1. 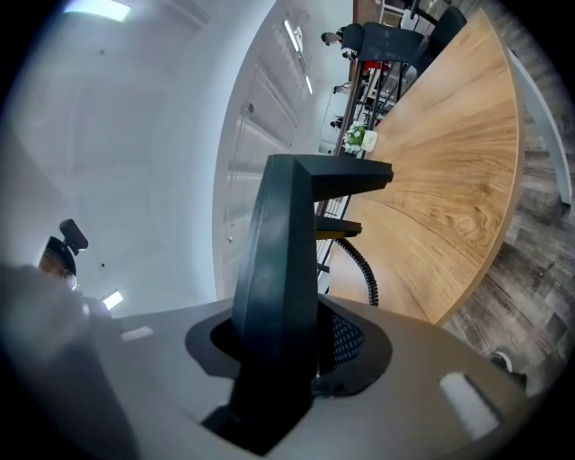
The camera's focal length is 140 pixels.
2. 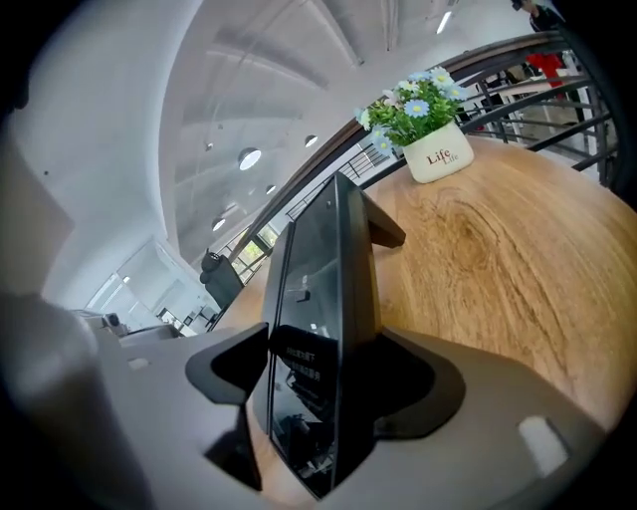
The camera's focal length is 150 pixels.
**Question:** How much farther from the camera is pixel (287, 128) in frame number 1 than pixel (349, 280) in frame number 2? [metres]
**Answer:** 5.28 metres.

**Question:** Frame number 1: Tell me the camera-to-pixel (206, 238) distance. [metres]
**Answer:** 1.78 metres.

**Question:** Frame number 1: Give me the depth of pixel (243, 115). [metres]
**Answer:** 2.69 metres.

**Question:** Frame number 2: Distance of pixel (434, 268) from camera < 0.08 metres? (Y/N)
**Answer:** N.

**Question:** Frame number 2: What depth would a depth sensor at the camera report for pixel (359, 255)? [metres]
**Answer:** 0.11 metres.

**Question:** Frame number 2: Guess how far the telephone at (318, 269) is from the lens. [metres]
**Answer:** 0.11 metres.

